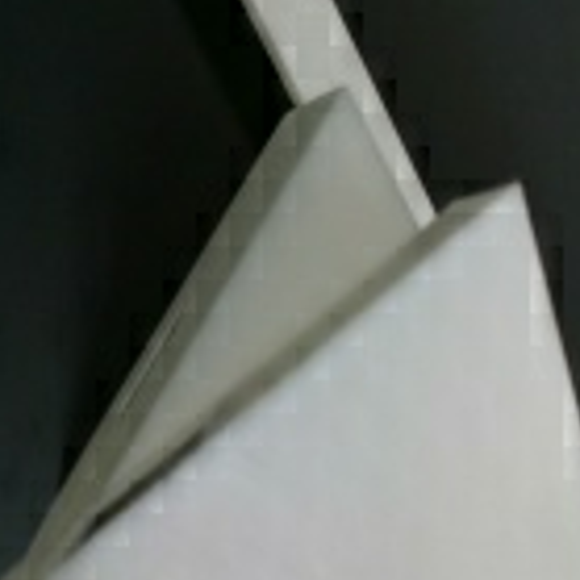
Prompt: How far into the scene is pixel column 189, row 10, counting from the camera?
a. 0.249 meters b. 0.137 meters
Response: a.

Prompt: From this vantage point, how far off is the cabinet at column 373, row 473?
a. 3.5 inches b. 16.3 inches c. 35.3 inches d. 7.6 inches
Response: a.

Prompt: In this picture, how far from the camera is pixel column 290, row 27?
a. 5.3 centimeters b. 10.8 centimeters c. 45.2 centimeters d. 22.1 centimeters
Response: d.

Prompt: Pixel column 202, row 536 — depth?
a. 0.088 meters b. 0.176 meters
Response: a.

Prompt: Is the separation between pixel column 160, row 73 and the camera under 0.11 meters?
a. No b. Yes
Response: a.

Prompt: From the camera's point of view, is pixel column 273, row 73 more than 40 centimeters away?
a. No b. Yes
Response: a.

